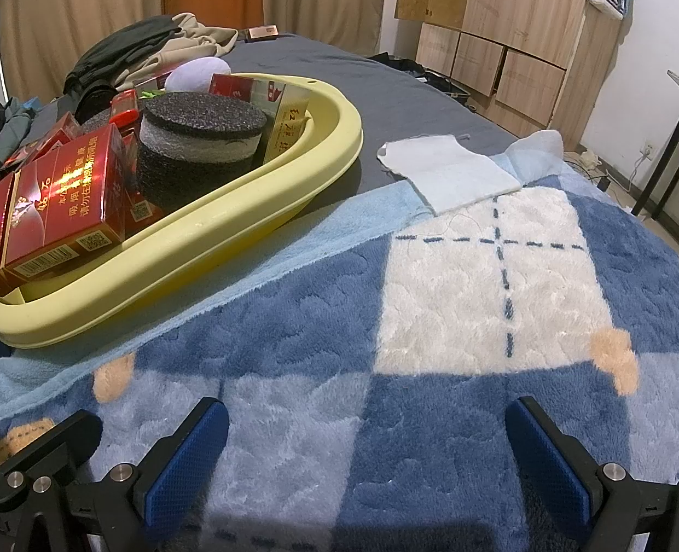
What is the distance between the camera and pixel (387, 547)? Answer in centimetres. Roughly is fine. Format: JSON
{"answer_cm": 12}

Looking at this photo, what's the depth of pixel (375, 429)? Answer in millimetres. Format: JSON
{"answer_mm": 160}

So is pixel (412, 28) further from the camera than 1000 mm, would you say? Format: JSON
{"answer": true}

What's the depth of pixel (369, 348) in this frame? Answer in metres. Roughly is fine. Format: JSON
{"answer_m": 0.19}

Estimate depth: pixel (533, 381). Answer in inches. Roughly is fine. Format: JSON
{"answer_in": 7}

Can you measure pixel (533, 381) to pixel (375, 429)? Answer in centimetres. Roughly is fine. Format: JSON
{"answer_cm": 9}

